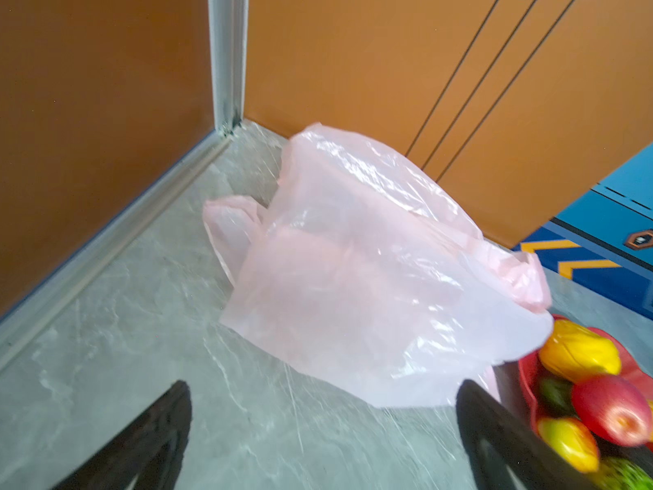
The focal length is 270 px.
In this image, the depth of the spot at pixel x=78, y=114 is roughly 273 millimeters.
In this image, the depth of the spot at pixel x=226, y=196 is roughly 410 millimeters.
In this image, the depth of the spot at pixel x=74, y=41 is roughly 243 millimeters.
